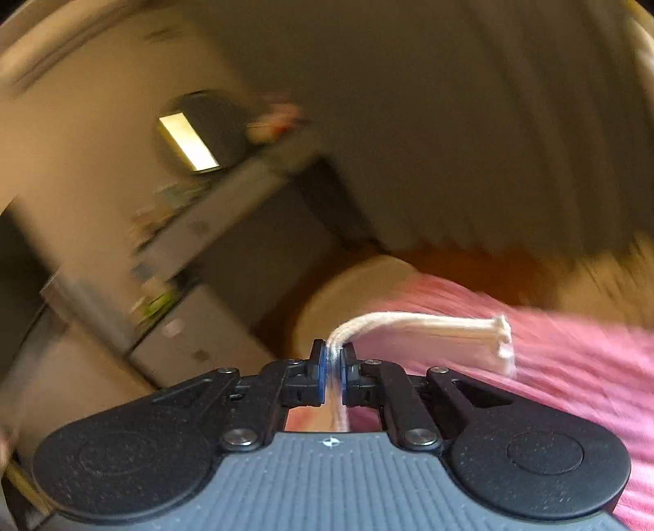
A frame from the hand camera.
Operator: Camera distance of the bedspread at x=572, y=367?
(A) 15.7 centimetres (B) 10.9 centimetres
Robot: A
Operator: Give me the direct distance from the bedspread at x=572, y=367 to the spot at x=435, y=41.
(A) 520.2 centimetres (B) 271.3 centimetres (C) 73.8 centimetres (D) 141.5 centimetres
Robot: C
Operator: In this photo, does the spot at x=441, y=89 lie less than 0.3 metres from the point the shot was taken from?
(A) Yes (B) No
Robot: B
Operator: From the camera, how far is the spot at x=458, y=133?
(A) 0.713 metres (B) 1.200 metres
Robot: A
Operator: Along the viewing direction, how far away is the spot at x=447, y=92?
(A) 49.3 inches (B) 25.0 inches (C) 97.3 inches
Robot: B
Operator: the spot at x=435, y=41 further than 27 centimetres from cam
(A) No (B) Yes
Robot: B
